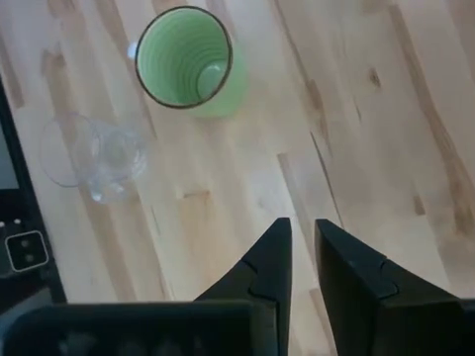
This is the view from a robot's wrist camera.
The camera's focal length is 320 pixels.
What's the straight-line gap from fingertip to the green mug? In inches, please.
10.2 in
